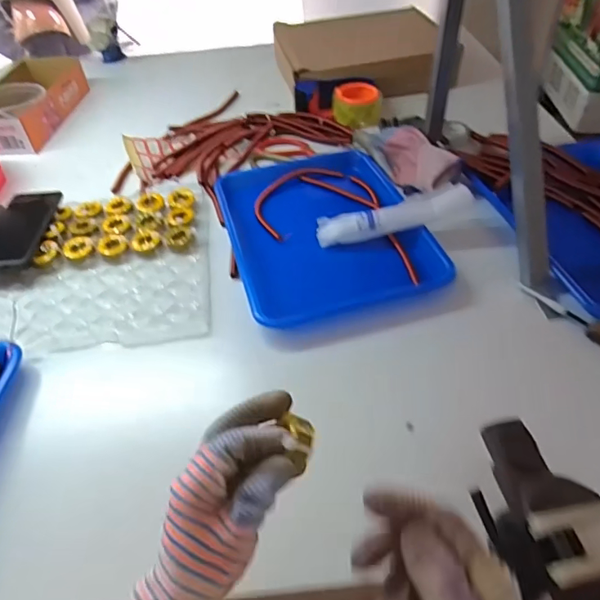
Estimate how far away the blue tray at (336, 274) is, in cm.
68.2
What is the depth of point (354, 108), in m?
0.863
